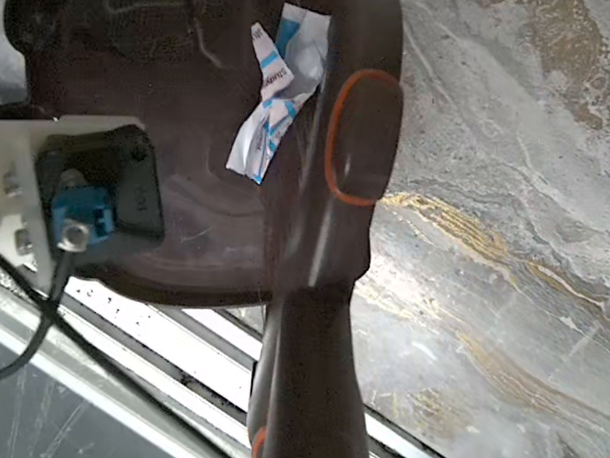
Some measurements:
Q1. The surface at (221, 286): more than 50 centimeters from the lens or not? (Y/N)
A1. N

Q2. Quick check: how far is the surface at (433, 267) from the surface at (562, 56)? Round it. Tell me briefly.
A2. Straight line: 11 centimeters.

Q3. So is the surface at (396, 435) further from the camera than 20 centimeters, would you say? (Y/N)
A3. Y

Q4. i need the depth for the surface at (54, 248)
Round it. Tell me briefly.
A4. 17 centimeters.

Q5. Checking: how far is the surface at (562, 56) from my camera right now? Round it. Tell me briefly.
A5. Close to 26 centimeters.

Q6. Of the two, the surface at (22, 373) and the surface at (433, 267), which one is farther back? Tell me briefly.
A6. The surface at (22, 373), by depth.

